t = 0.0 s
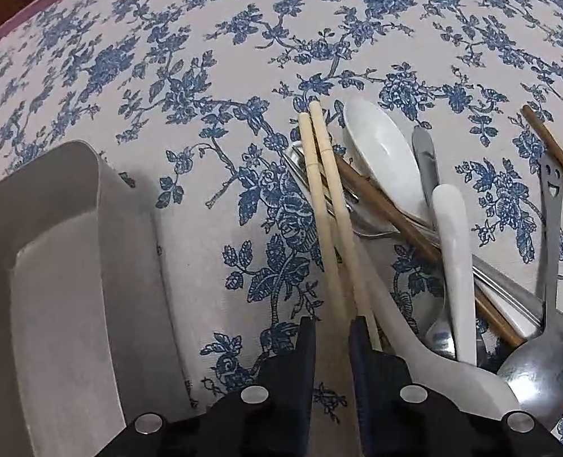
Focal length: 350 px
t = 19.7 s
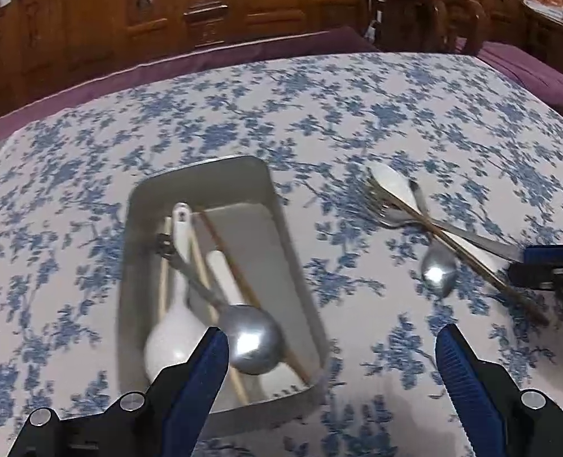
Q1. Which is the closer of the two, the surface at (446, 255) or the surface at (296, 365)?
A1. The surface at (296, 365)

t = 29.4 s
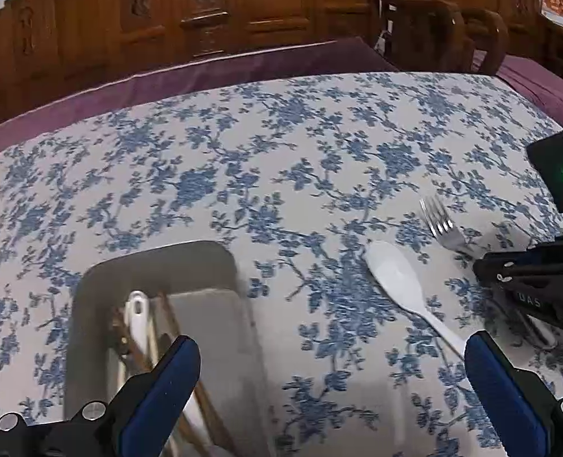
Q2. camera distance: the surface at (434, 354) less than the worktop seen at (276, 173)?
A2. Yes

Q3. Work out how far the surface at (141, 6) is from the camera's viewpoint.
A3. 94.6 cm

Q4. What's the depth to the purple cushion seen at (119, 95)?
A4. 91.1 cm

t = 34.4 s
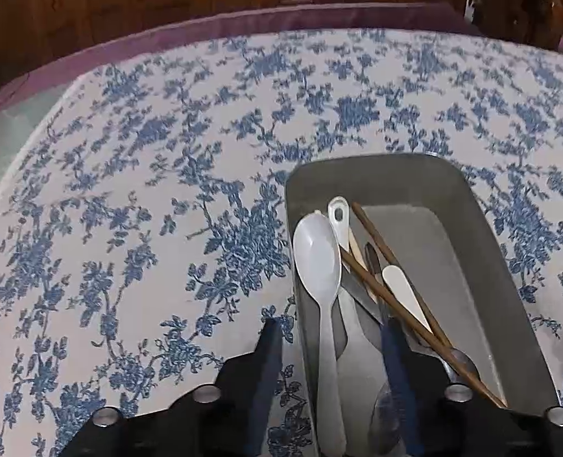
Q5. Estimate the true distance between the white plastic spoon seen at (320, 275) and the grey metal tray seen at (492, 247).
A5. 10.9 cm

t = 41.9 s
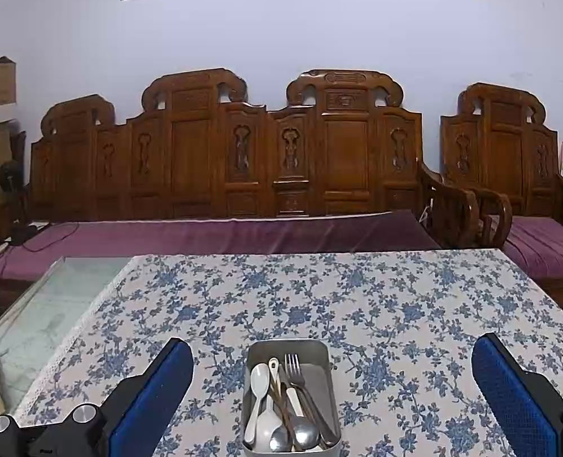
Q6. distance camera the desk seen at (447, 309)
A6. 64.5 cm

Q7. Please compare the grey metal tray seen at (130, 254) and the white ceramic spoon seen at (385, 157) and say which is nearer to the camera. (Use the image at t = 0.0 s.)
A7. The grey metal tray

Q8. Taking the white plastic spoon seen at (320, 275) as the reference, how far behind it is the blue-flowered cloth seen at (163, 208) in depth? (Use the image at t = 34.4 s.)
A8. 7.5 cm

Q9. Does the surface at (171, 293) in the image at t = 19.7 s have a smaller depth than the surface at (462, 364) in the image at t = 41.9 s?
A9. Yes

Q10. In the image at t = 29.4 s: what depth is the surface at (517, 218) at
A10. 29.9 cm

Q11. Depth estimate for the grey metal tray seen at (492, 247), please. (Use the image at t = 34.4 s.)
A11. 18.1 cm

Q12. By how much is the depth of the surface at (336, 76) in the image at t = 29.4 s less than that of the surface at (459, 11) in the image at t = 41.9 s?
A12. 70.2 cm

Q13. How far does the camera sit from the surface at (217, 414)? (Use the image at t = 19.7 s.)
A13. 15.8 cm

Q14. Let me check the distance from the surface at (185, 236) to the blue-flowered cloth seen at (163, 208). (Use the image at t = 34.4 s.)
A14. 4.2 cm

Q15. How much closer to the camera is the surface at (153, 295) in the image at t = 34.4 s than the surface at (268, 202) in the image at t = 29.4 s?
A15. 9.7 cm

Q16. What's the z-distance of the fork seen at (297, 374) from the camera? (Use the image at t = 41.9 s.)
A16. 51.4 cm

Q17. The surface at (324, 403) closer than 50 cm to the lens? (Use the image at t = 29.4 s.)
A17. Yes

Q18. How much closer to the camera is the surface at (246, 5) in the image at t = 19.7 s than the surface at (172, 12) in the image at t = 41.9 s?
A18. 32.7 cm

